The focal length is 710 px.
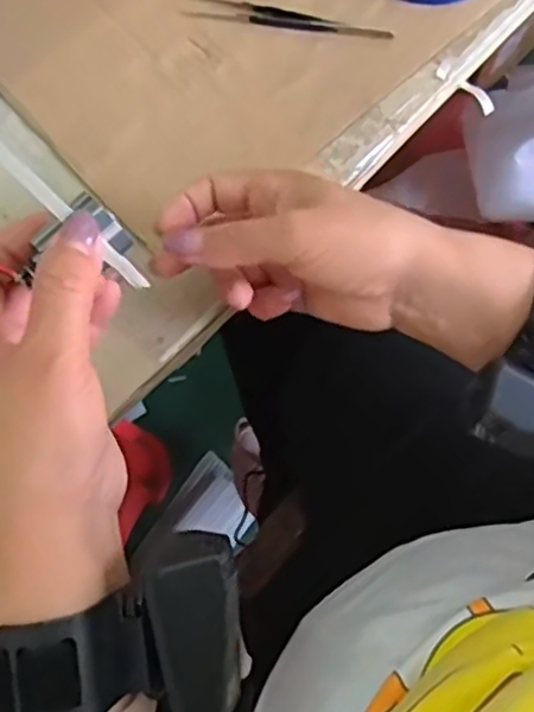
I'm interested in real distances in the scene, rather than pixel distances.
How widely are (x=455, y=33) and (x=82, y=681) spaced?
1.356ft

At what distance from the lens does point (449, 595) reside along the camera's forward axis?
36.5 centimetres

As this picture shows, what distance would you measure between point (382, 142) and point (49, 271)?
0.244 metres

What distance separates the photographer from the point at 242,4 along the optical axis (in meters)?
0.439

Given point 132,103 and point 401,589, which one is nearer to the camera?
point 401,589

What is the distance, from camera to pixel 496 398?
0.990 feet

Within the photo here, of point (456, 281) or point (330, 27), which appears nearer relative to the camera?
point (456, 281)

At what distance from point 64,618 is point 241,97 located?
30.7 cm

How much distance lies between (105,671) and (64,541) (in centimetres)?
4.6

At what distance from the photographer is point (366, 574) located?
0.404 meters

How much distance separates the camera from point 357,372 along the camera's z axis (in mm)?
553

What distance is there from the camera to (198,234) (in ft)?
1.037

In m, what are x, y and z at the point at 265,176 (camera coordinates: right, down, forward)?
(-0.001, -0.087, 0.339)

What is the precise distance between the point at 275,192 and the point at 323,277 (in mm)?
49

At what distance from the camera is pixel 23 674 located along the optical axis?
0.788 feet

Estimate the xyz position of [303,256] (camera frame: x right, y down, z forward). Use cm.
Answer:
(1.6, -4.3, 30.8)

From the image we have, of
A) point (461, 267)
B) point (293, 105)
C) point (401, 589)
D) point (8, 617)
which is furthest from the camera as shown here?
point (293, 105)

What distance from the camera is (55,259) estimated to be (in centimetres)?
25.2

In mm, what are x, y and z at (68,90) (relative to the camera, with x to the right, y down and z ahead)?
(-121, -161, 425)

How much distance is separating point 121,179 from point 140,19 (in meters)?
0.114

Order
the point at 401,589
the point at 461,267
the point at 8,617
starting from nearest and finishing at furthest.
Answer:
the point at 8,617 → the point at 461,267 → the point at 401,589

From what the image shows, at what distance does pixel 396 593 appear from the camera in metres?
0.379

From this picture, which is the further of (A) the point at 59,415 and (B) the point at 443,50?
(B) the point at 443,50
